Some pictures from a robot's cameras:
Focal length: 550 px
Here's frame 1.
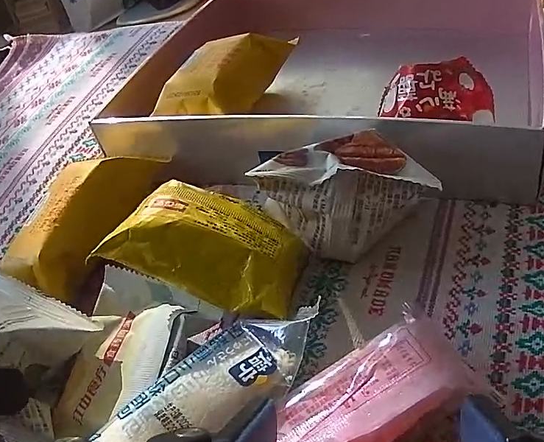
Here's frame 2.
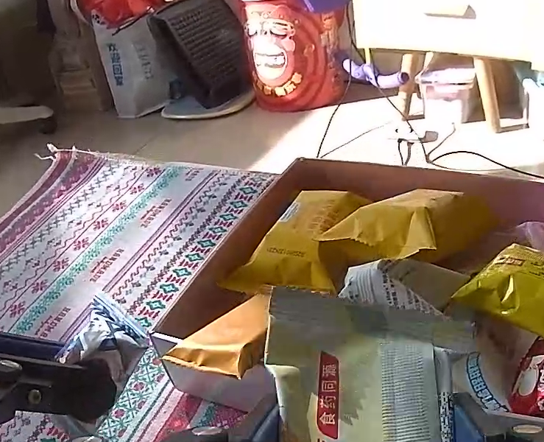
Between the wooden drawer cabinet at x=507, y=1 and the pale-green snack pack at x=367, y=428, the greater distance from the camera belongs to the wooden drawer cabinet.
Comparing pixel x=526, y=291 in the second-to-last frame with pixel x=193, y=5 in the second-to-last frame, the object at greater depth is pixel x=193, y=5 in the second-to-last frame.
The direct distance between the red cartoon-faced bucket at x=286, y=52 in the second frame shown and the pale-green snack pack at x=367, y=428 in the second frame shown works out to 1305 millimetres.
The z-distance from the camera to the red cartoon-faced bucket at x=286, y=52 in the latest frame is 1341 millimetres.
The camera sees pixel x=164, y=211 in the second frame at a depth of 473 millimetres.
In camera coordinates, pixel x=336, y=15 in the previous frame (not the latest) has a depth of 415 millimetres.
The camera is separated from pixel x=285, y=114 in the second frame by 1420 millimetres.
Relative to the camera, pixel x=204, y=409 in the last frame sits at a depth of 292 millimetres.
